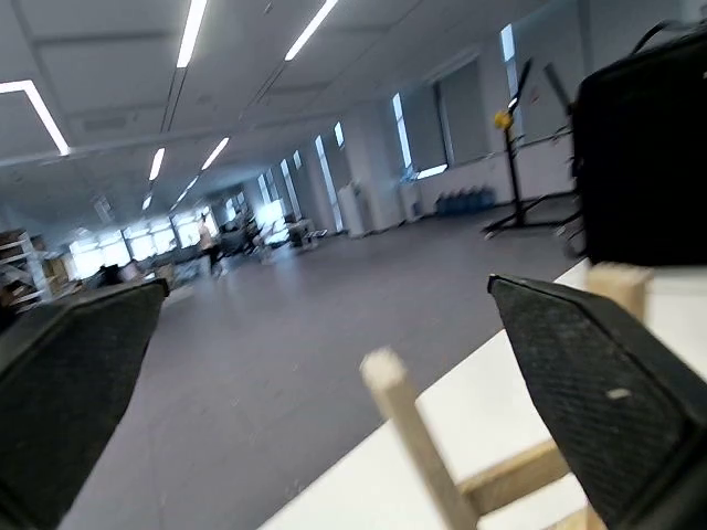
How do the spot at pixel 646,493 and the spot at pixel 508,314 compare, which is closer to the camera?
Comparing the spot at pixel 646,493 with the spot at pixel 508,314, the nearer to the camera is the spot at pixel 646,493.
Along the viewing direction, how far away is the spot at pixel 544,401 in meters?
The camera sees the spot at pixel 544,401 at a depth of 0.076 m.
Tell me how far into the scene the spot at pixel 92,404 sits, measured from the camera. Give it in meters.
The spot at pixel 92,404 sits 0.069 m from the camera.
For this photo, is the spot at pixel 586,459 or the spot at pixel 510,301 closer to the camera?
Weighing the spot at pixel 586,459 against the spot at pixel 510,301 for camera distance, the nearer is the spot at pixel 586,459.
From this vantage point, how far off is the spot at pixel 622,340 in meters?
Looking through the camera, the spot at pixel 622,340 is about 0.056 m away.
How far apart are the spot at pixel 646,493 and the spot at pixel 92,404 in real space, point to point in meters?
Between the spot at pixel 646,493 and the spot at pixel 92,404, the distance is 0.101 m.
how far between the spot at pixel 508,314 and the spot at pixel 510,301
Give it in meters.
The distance separating the spot at pixel 508,314 and the spot at pixel 510,301 is roughly 0.004 m.
